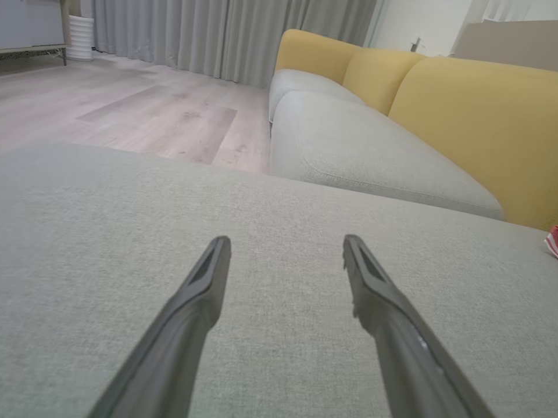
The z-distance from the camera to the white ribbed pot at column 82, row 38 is 261.2 cm.
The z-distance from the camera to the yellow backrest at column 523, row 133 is 74.1 cm.
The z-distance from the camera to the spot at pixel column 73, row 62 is 254.8 cm.
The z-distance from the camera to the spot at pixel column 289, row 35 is 259.1 cm.
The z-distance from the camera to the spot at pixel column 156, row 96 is 215.5 cm.
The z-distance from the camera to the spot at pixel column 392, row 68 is 165.6 cm.
